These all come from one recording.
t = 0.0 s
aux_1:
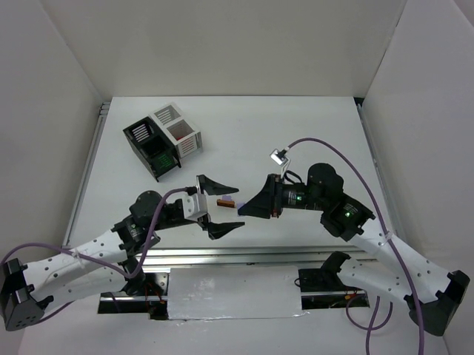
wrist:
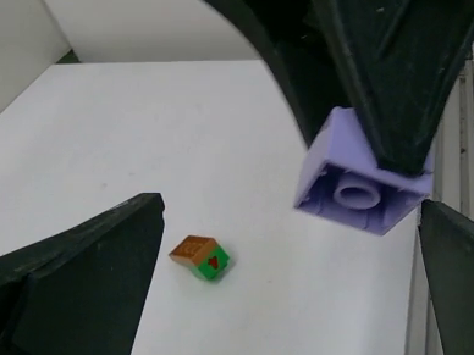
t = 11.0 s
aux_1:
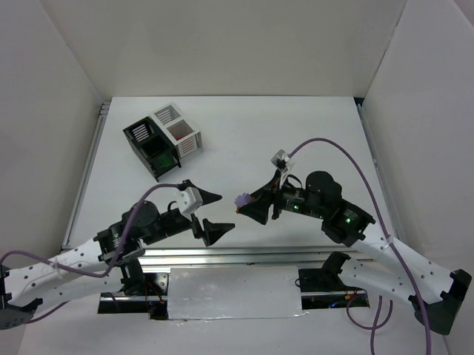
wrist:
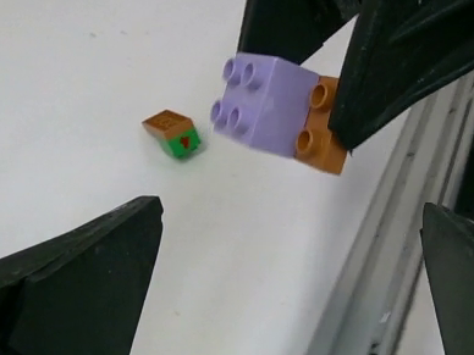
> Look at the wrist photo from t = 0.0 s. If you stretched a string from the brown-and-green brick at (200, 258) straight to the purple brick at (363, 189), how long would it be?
35.7cm.
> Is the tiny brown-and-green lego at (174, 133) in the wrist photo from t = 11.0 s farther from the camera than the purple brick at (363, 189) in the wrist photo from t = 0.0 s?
Yes.
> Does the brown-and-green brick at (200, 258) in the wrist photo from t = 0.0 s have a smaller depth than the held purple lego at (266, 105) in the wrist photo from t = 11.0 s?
No.
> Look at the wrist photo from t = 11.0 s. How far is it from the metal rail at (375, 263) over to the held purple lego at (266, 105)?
32.0cm.
